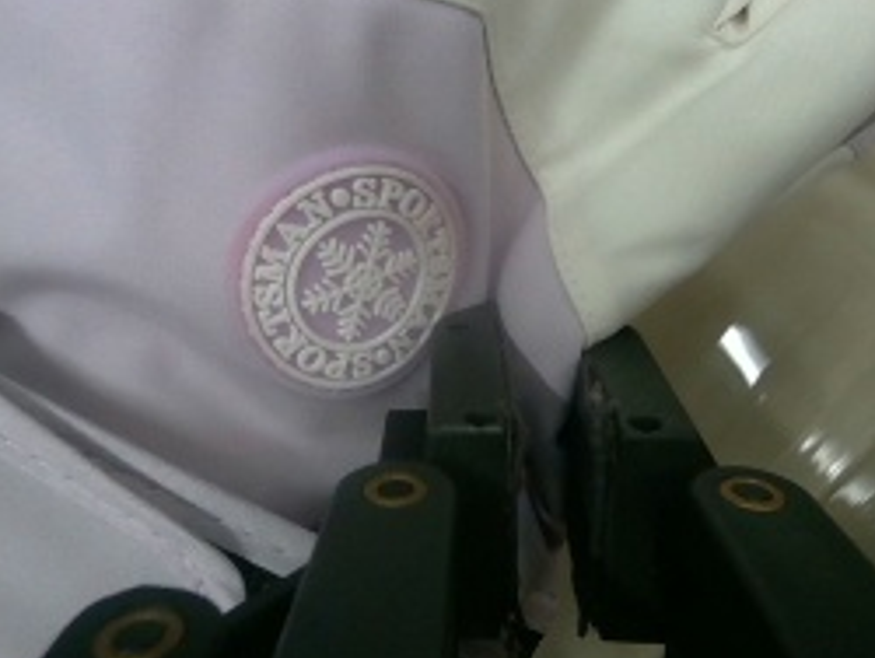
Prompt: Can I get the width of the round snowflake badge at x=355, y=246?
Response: about 2.4 centimeters

